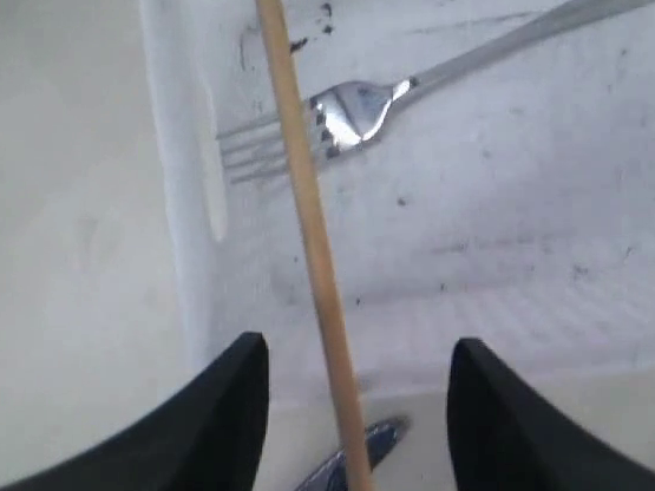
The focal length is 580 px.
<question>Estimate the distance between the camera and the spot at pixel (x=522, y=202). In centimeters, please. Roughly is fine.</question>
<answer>25 cm</answer>
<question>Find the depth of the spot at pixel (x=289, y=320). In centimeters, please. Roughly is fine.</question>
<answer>26 cm</answer>
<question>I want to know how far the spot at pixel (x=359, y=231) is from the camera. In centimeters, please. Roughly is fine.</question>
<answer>25 cm</answer>
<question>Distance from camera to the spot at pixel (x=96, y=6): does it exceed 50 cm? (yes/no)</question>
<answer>No</answer>
